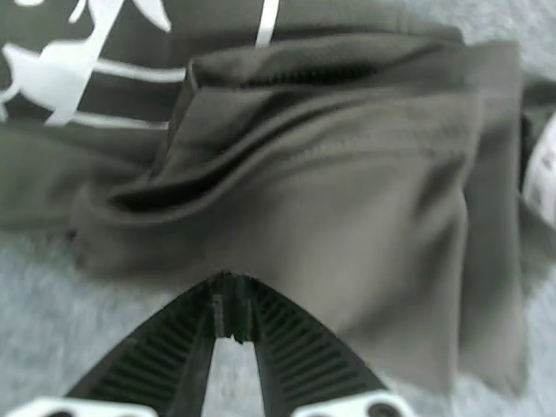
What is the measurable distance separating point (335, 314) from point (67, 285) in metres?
0.10

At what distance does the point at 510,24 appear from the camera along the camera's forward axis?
160 mm

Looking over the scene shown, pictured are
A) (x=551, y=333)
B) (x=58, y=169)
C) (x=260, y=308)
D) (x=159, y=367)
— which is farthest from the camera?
(x=551, y=333)

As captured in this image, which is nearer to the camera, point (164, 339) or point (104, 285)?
point (164, 339)

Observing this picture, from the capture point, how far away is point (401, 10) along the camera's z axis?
0.16 metres

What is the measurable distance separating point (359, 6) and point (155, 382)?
146 mm

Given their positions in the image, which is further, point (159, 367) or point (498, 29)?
point (498, 29)

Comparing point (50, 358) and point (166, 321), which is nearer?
point (166, 321)

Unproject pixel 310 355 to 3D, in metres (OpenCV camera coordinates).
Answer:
(0.007, 0.033, 0.093)

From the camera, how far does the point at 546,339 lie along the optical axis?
6.23 inches

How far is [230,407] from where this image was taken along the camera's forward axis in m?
0.15

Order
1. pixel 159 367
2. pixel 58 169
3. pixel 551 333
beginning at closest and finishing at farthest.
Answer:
pixel 159 367, pixel 58 169, pixel 551 333

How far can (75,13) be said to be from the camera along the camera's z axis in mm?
143

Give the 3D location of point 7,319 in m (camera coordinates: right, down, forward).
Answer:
(-0.100, 0.041, 0.152)

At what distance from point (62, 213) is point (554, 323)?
0.18 metres

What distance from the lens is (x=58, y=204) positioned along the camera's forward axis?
136 millimetres

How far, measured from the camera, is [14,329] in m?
0.15

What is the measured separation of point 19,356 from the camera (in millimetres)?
152

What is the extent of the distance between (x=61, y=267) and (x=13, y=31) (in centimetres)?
8.5

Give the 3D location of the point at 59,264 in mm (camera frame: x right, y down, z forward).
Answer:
(-81, 21, 153)

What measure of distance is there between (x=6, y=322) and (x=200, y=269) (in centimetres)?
7.9

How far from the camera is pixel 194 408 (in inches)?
3.64
